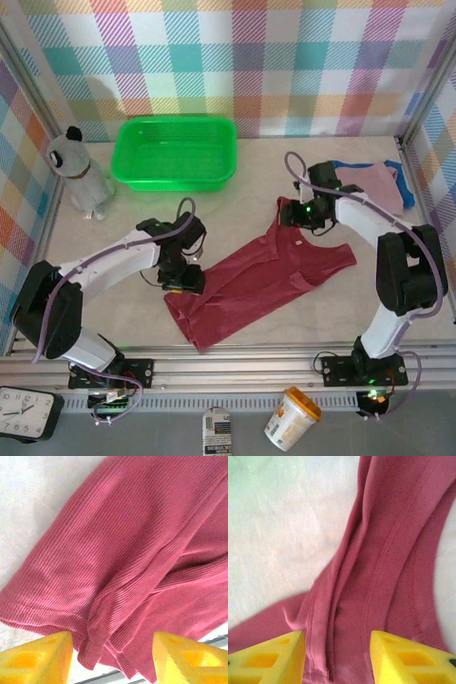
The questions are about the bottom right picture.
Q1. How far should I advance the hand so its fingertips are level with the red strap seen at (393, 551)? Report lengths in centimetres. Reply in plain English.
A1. The gripper's remaining advance to be level with the red strap seen at (393, 551) is 6.9 centimetres.

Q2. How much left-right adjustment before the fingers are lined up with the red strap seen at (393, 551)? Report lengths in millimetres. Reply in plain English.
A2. Taken left-right from the claw, the red strap seen at (393, 551) is located 44 millimetres right.

